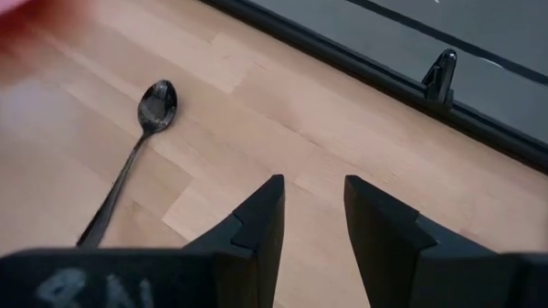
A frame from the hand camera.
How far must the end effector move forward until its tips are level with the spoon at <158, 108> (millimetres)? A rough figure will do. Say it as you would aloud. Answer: One hundred ninety-three millimetres
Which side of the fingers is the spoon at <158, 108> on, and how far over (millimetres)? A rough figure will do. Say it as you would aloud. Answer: Left: one hundred forty millimetres
